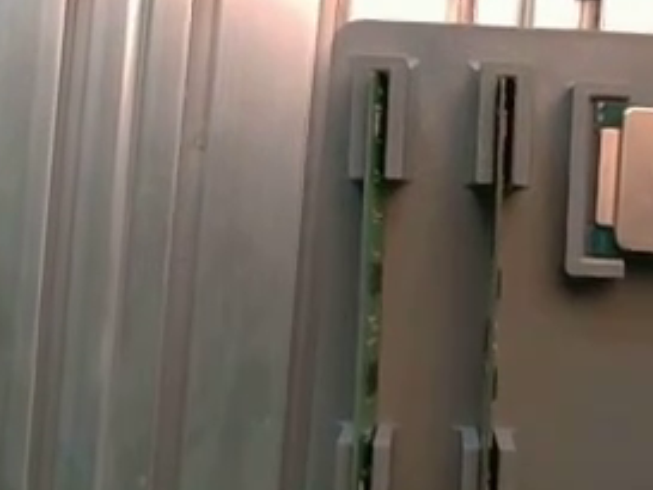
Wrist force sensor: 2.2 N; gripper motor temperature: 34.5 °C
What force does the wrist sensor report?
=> 2.2 N
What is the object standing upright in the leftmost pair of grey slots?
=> A thin green circuit board
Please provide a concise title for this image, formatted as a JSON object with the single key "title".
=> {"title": "Electronic Components Held in a Grey Holder"}
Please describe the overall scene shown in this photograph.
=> The photograph shows a grey panel with raised slots that hold two thin circuit boards on edge, alongside a metallic component in a bracket at the right. To the left of the panel is a ridged, silvery metal surface running roughly vertically through the picture.
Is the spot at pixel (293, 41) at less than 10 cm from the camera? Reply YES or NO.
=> NO.
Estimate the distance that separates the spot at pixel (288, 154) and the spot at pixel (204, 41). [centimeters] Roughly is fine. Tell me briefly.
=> Roughly 5 cm.
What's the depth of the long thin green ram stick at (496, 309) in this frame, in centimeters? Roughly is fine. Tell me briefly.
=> Around 27 cm.
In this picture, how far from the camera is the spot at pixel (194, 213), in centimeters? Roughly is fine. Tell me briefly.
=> The spot at pixel (194, 213) sits about 30 cm away.
